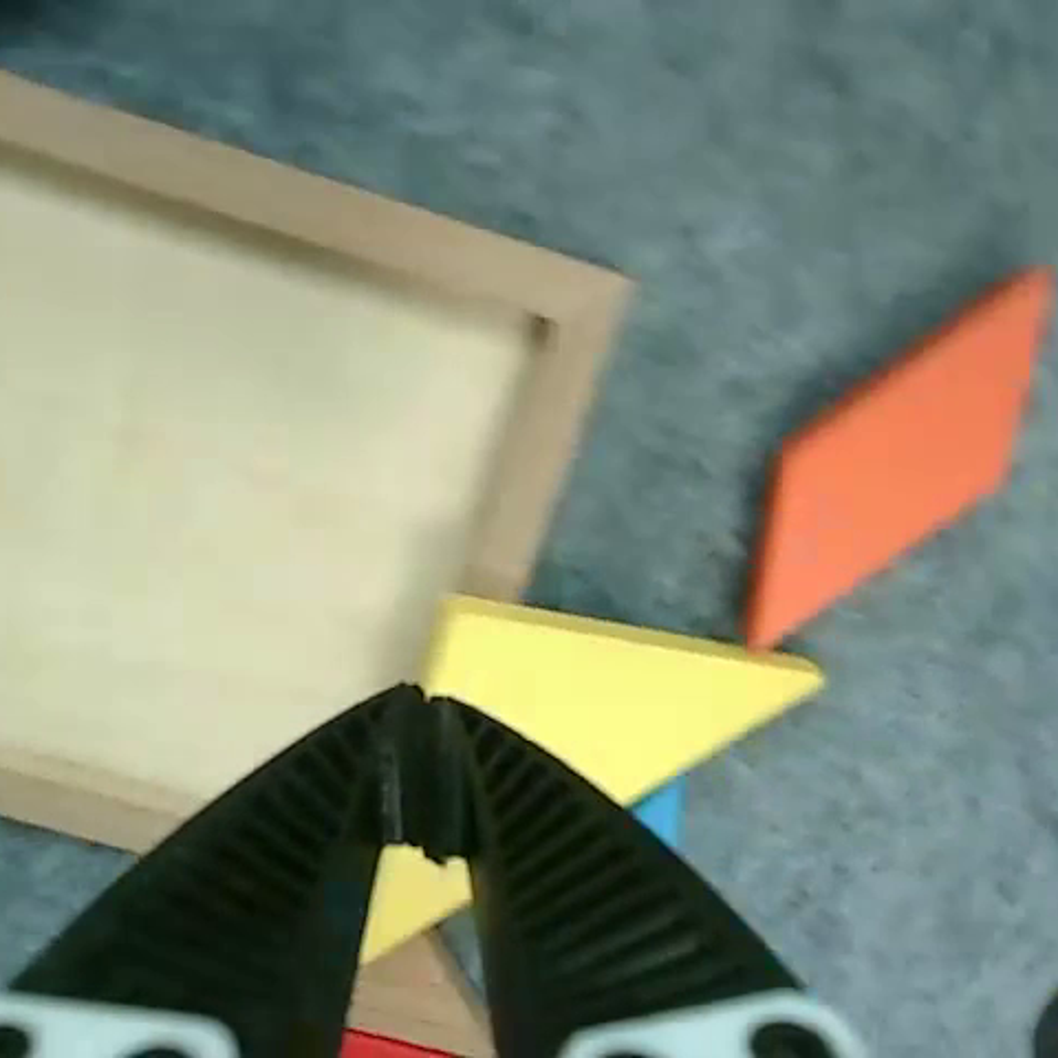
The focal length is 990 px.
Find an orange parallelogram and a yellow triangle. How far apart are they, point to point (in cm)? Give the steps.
Orange parallelogram: pixel (898, 452), depth ≈ 16.0 cm
Yellow triangle: pixel (618, 695), depth ≈ 16.6 cm
Offset in the image plane ≈ 5.9 cm
Depth offset = 16.6 - 16.0 = 0.6 cm
Straight-line distance = √(offset in the image plane² + depth offset²) = √(5.9² + 0.6²) = 5.9 cm
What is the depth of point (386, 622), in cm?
17.5
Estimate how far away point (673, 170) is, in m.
0.160
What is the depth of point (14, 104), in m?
0.154
